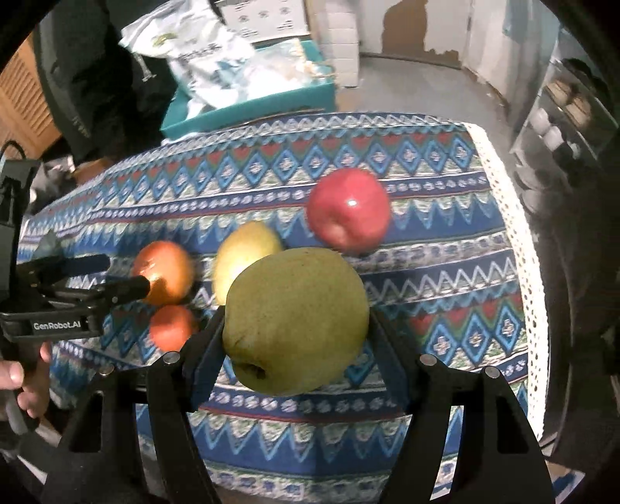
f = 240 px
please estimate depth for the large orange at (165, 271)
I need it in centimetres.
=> Approx. 18.7 cm
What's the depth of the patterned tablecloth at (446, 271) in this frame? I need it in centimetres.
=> Approx. 18.8 cm
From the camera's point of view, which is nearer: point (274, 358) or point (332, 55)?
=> Point (274, 358)
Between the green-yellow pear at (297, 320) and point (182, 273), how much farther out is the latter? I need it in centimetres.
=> Approx. 10.5 cm
